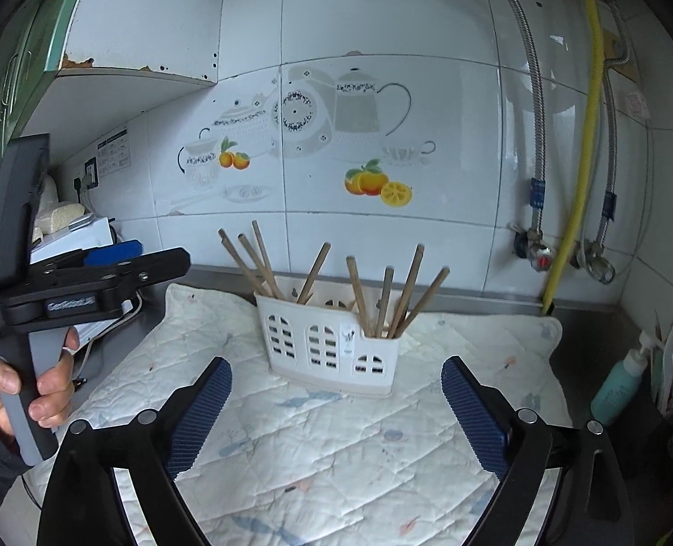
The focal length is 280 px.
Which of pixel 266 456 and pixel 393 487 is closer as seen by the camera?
pixel 393 487

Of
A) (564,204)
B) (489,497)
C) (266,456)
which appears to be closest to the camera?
(489,497)

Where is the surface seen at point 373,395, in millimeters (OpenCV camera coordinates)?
(52, 172, 361)

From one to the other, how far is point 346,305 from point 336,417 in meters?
0.155

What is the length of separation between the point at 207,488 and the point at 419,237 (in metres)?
0.442

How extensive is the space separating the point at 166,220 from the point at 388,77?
507 millimetres

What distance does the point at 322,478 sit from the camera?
24.5 centimetres

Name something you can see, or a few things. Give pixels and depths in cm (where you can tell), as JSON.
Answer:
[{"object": "yellow hose", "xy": [586, 157]}, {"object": "teal pump bottle", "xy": [619, 383]}, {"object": "white slotted utensil holder", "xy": [330, 342], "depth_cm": 33.7}]

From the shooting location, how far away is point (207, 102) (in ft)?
1.270

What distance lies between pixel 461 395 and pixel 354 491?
9.16 inches

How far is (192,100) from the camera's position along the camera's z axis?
1.280 ft

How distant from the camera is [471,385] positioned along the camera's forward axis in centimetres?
8.7

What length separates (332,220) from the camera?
1.400ft

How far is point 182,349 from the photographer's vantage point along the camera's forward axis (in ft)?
1.459

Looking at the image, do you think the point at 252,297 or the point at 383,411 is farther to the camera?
the point at 252,297

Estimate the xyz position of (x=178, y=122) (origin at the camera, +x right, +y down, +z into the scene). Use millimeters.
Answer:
(-303, -294, 413)

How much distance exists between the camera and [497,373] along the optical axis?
37.5 cm

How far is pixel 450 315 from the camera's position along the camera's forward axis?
400mm
